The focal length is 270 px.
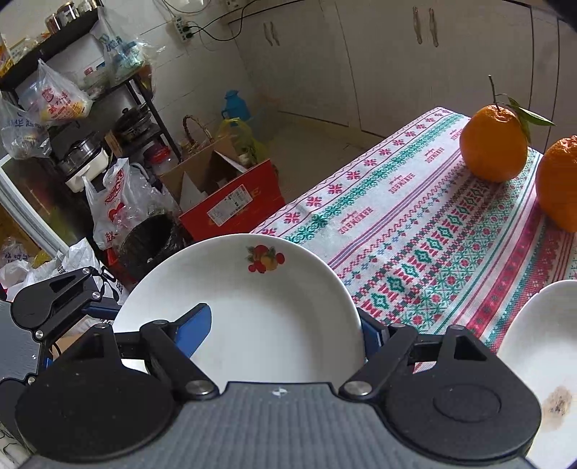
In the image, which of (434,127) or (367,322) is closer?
(367,322)

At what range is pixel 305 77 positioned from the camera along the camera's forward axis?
1189 mm

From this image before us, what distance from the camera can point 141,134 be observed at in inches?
46.48

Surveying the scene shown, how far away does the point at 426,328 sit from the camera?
160mm

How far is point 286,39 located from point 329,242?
132.4 centimetres

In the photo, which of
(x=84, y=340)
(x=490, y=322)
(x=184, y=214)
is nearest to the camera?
(x=84, y=340)

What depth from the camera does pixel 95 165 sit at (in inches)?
37.57

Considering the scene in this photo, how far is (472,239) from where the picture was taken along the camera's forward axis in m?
0.19

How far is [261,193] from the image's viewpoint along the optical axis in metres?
0.80

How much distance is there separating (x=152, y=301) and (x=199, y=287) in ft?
0.12

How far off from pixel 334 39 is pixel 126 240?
1162 mm

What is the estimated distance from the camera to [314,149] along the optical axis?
1.37 metres

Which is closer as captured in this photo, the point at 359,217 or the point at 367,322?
the point at 367,322

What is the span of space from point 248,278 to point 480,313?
16.9 centimetres

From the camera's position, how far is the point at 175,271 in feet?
0.58

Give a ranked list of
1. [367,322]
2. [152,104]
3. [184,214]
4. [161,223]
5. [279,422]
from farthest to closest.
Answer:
[152,104], [161,223], [184,214], [367,322], [279,422]

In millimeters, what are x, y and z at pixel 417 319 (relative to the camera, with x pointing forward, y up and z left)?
(166, -50, -97)

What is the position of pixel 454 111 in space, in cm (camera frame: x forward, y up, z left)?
(71.4, 48.5, -62.1)

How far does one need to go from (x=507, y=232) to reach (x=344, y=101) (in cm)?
117.9

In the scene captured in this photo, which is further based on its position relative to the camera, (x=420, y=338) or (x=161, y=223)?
(x=161, y=223)

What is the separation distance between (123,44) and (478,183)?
122.1 centimetres

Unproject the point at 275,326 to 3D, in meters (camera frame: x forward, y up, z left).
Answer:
(0.155, -0.047, 0.002)

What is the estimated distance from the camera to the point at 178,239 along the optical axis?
0.81 meters
